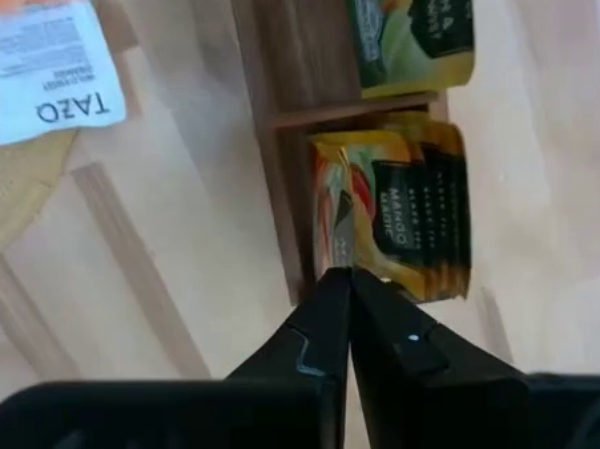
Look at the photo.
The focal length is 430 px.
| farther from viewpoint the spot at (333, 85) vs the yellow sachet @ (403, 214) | the spot at (333, 85) |
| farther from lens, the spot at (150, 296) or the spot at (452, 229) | the spot at (150, 296) |
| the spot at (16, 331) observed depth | 10 inches |
